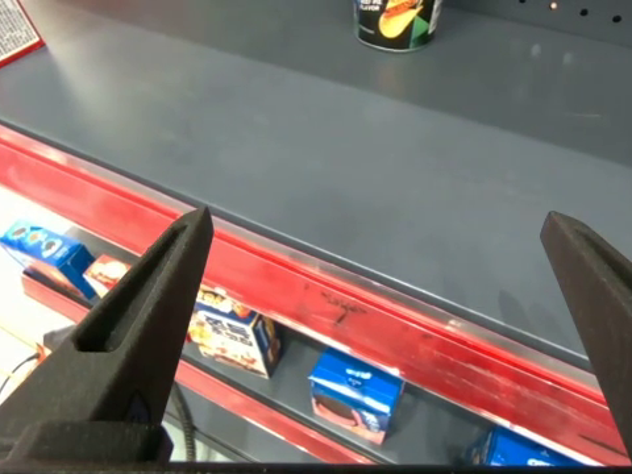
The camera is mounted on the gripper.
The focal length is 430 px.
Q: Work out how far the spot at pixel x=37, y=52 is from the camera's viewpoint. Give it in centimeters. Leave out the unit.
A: 32.7
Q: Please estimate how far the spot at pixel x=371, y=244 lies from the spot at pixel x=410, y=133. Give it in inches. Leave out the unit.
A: 3.3
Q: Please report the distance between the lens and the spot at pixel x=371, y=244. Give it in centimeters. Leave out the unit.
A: 21.2
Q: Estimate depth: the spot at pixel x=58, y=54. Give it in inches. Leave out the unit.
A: 12.7
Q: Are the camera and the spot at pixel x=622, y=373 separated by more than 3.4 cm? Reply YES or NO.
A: YES
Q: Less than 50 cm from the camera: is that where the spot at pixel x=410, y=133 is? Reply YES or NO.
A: YES
